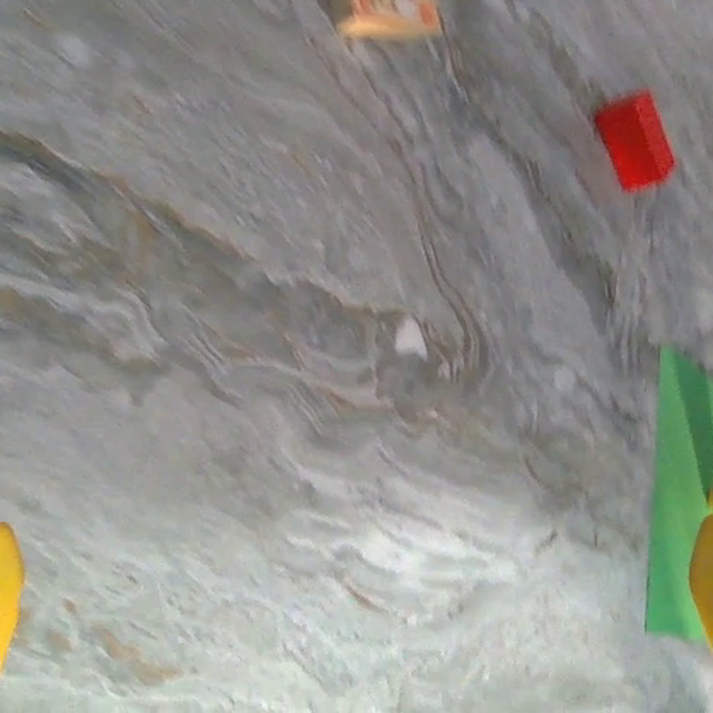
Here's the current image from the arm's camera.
What length does the small red block have?
close to 6.3 cm
Find the real distance, not the image one, between the green paper at (700, 415) and the small red block at (628, 123).
approx 23.7 cm
